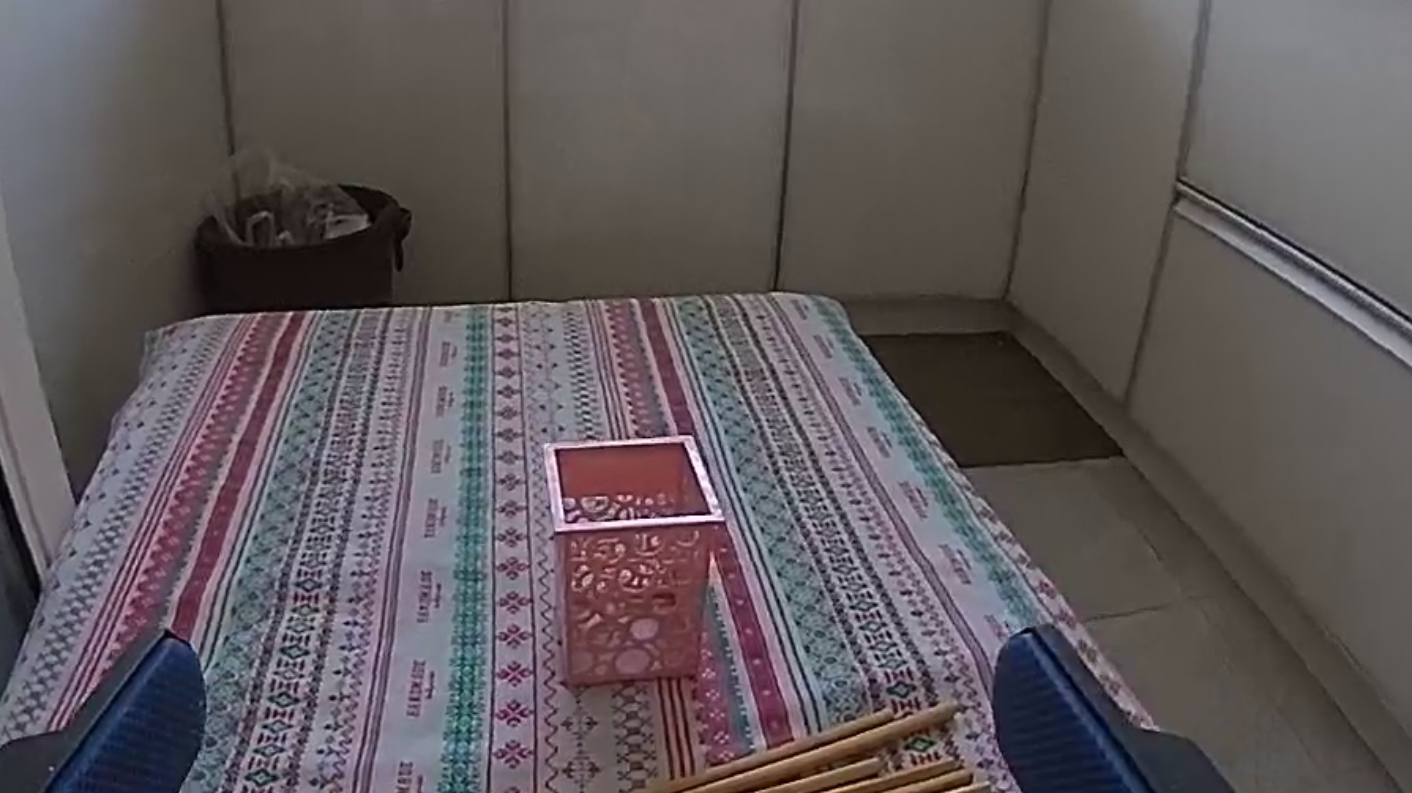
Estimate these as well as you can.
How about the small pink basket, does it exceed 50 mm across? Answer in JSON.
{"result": true}
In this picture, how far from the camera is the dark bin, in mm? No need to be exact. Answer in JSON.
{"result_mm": 1167}
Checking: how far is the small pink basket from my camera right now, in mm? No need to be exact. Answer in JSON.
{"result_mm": 464}
